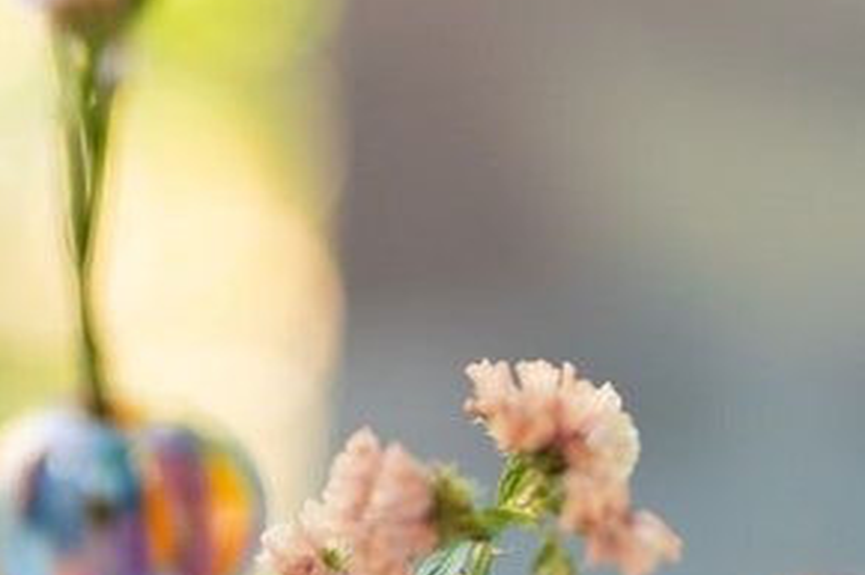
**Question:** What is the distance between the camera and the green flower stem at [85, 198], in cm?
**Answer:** 69.2

